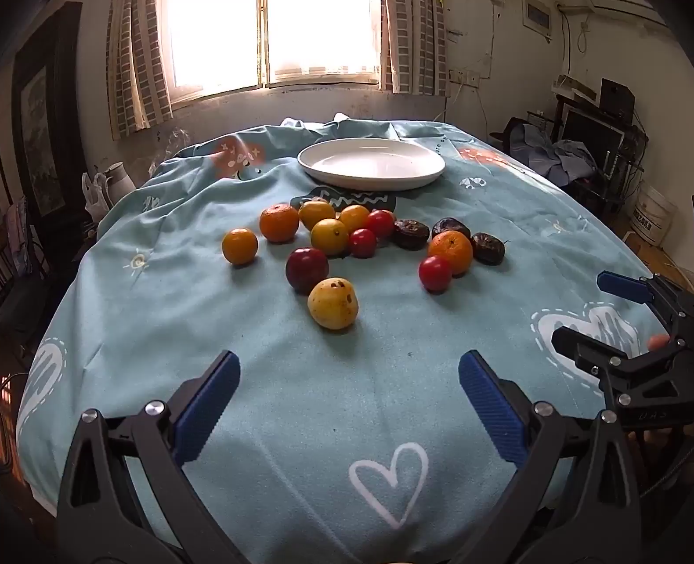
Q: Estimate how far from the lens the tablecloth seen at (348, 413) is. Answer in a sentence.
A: The tablecloth seen at (348, 413) appears at a camera distance of 15.2 cm.
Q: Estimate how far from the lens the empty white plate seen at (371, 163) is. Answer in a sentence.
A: The empty white plate seen at (371, 163) appears at a camera distance of 46.9 cm.
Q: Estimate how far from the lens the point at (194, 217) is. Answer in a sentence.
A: The point at (194, 217) appears at a camera distance of 33.3 cm.
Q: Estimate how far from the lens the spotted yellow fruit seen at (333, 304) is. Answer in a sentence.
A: The spotted yellow fruit seen at (333, 304) appears at a camera distance of 19.3 cm.
